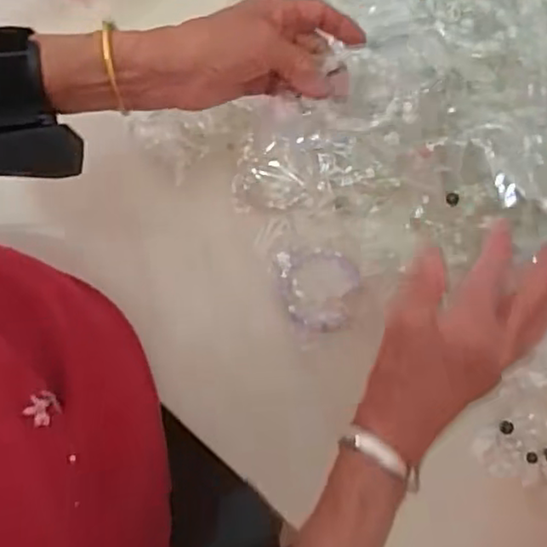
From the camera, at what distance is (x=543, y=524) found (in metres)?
0.47

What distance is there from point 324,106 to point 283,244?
0.396 feet

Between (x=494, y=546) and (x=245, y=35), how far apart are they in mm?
385

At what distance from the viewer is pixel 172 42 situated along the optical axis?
0.37 meters

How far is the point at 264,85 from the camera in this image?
0.44m

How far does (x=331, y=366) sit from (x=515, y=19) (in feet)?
0.98

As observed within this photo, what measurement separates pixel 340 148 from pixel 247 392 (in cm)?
19.5

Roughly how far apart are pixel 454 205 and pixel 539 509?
21.8 cm

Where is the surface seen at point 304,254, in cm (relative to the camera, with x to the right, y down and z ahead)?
(2.5, -1.9, 49.7)

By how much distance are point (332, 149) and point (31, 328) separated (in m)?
0.25

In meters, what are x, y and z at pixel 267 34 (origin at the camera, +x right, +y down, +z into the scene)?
(-0.003, -0.150, 0.376)

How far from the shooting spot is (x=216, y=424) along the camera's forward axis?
486 mm

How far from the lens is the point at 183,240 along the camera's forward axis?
21.91 inches

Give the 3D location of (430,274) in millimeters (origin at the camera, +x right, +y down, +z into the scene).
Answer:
(99, -3, 404)

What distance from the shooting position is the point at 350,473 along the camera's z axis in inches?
14.89

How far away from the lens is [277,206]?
495mm

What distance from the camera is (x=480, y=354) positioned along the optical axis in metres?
0.38

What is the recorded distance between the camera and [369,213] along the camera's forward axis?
500mm
